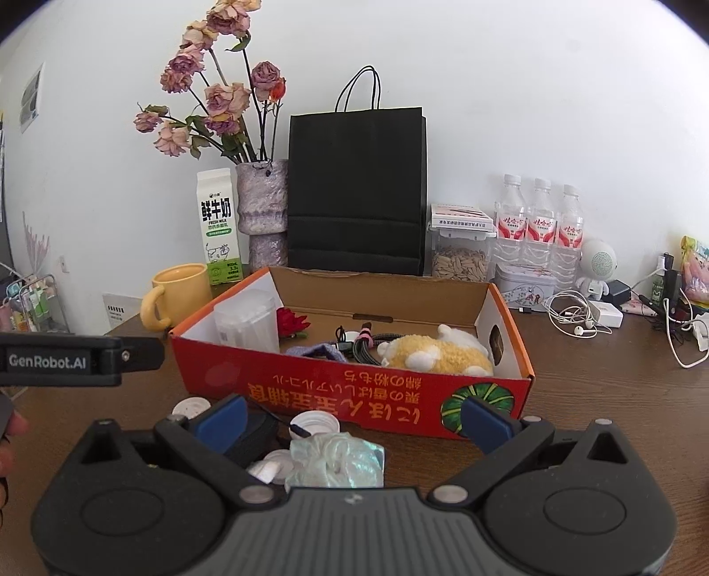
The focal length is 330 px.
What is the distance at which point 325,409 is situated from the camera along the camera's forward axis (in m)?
0.276

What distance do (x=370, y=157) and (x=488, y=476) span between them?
1.804ft

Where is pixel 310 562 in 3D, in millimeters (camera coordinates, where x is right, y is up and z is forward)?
(-7, -36, 39)

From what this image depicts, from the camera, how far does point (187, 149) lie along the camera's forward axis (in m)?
0.527

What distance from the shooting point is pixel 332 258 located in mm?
607

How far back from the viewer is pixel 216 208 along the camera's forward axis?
57.4 cm

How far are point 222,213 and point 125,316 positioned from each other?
81.7 centimetres

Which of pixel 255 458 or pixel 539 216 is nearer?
pixel 255 458

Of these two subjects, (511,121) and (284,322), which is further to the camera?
(511,121)

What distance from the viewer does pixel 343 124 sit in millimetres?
508

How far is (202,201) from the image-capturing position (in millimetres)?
559

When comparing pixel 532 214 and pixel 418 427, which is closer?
pixel 418 427

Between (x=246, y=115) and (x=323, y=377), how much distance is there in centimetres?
64.6

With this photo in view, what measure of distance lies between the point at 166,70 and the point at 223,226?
0.372 meters

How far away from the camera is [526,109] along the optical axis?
47.8 cm

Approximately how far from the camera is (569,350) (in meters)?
0.390

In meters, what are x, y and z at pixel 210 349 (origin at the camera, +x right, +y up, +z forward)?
(-0.130, -0.027, 0.275)

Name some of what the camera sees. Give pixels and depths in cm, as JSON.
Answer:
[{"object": "crumpled pale green wrapper", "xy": [336, 458], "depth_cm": 18.4}]
